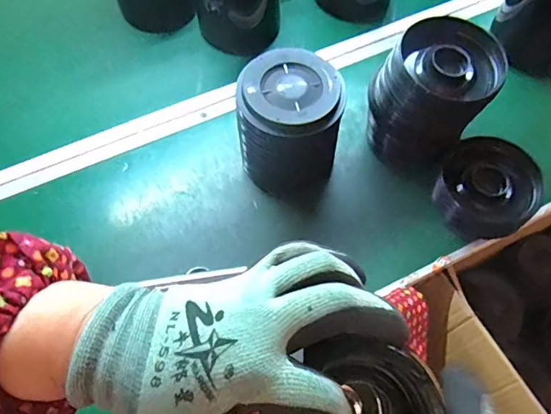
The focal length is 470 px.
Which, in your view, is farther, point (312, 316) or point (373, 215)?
point (373, 215)

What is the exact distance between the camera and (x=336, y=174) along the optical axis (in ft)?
2.101

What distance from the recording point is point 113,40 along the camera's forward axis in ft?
2.478

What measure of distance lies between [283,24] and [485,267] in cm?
56.1

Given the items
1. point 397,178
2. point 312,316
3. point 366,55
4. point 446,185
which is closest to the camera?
point 312,316

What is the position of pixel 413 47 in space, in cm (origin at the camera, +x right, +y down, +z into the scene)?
(16.0, -18.4, 53.6)

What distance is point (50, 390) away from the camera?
23.9cm

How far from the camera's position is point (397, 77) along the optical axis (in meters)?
0.547

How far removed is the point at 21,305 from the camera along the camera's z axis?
9.45 inches

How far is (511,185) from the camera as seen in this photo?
556mm

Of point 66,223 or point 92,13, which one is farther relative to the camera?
point 92,13

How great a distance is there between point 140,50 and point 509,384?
71.0 centimetres

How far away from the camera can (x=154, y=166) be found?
2.100 ft

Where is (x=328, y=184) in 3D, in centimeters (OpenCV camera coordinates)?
(7.2, -3.1, 63.4)

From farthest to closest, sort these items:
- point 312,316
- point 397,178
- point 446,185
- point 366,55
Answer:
point 366,55 → point 397,178 → point 446,185 → point 312,316

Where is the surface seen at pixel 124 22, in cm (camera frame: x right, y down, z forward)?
(-24.2, -29.5, 75.0)

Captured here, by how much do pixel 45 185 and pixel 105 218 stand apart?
0.325ft

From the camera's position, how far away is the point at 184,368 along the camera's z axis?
8.28 inches

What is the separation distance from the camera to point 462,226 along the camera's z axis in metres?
0.585

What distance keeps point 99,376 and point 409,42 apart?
0.475m

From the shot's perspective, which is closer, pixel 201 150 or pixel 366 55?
pixel 201 150

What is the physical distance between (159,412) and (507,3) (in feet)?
2.401

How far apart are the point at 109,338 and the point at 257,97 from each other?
0.346m
